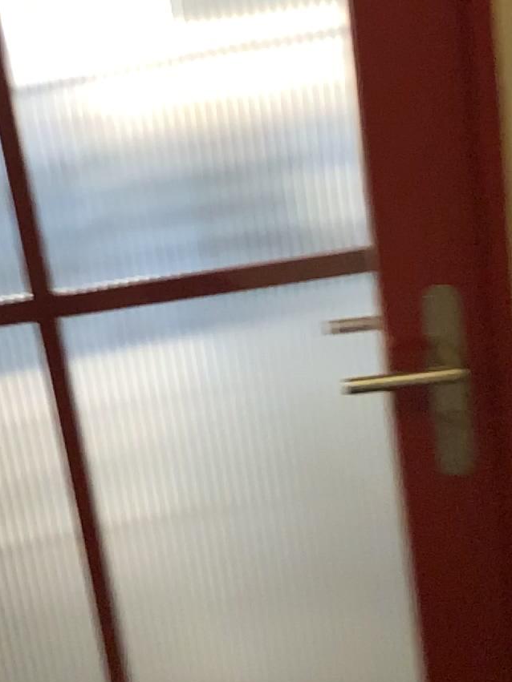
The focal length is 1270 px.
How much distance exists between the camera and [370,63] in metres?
1.30

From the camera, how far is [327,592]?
9.18ft

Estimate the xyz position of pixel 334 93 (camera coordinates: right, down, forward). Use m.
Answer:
(0.08, -0.27, 1.37)

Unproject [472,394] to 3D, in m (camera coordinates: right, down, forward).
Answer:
(0.24, 0.06, 1.44)

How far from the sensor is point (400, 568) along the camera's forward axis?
8.85 ft

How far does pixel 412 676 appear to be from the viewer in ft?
8.21

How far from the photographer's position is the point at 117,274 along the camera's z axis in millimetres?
1441

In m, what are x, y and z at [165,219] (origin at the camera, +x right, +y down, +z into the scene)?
(-0.10, -0.14, 1.43)

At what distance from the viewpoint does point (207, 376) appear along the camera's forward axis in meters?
3.15

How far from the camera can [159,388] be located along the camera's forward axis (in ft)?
10.4

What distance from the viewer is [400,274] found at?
1.39 meters

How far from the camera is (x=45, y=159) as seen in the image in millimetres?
1392
